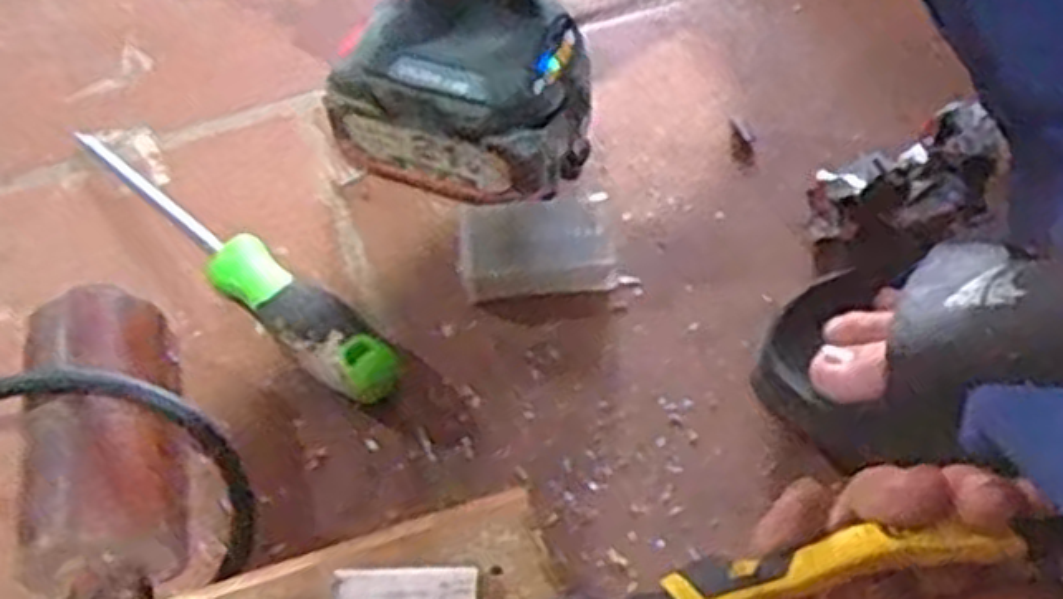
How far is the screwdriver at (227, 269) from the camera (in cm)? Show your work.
Edge pixels: (81, 132), (382, 399)
Actual size parallel to the image plane ≈ 18.7 cm
Apparent size = √((382 - 81)² + (399 - 132)²) = 402 px
Focal length ≈ 1120 px
Distance from the camera = focal length × actual size / apparent size = 1120 × 18.7 / 402 = 52.1 cm
